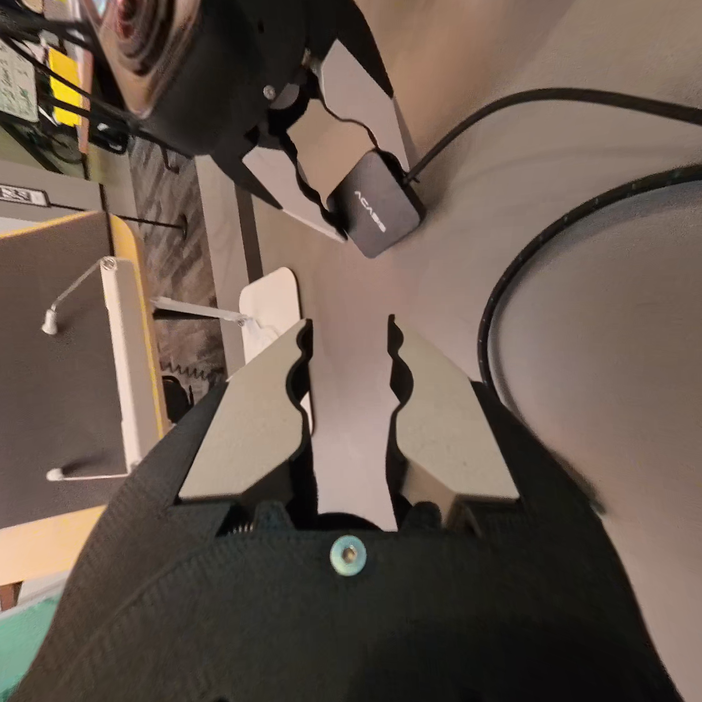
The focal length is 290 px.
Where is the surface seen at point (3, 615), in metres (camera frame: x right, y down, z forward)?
(-3.012, 2.293, 2.553)

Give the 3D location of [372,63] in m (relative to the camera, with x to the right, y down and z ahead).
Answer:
(0.011, -0.148, 0.152)

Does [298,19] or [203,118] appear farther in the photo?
[298,19]

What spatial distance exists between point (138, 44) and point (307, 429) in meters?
0.105

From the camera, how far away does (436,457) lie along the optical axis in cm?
6.9

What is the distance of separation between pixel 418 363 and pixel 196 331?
308.6 cm

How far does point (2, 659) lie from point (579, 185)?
557.9 centimetres

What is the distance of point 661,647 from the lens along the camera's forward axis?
157 millimetres

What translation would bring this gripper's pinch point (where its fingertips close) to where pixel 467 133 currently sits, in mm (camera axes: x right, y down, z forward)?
(81, -137, 54)

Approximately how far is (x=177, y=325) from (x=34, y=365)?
3.376 m

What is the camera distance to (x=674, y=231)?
141 mm

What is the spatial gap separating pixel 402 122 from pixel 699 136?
0.464 feet

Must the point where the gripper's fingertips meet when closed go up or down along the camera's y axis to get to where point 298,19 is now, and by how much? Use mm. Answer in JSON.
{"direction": "up", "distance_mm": 132}

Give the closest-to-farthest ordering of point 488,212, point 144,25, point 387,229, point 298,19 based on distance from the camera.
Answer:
point 144,25 < point 298,19 < point 488,212 < point 387,229

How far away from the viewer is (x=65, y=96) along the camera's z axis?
5.526 ft

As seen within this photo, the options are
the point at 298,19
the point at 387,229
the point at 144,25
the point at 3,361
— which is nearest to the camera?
the point at 144,25

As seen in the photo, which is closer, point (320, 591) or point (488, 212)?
point (320, 591)

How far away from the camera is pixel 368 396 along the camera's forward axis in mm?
296

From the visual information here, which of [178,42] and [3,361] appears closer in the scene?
[178,42]

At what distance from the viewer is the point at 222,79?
8.3cm

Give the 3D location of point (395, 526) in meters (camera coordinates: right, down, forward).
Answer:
(0.043, 0.170, 0.285)

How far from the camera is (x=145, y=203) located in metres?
3.837

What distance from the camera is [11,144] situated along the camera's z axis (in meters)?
4.243

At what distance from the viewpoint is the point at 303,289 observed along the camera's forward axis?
35.9cm

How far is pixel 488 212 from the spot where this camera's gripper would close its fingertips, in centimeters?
13.1

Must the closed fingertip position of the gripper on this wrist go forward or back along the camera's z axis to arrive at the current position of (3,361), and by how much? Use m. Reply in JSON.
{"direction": "forward", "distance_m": 0.137}

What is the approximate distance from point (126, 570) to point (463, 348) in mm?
214
